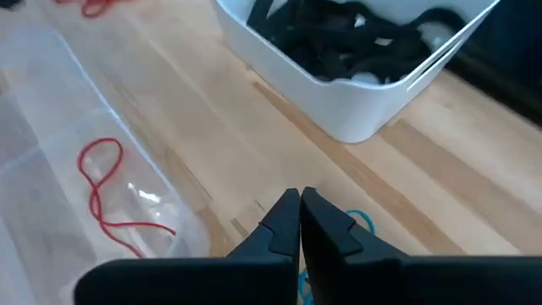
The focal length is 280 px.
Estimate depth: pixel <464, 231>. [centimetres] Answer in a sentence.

The depth of pixel <464, 231> is 18.8 cm.

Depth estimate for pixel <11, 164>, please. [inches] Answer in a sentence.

Measured from the camera, pixel <11, 164> is 9.1 in away.

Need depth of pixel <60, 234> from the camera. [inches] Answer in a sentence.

Pixel <60, 234> sits 8.0 in from the camera.

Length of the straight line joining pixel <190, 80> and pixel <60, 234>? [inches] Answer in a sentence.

Taking depth into account, pixel <190, 80> and pixel <60, 234> are 6.5 in apart.

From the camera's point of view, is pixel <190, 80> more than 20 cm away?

Yes.

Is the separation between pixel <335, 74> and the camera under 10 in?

Yes.

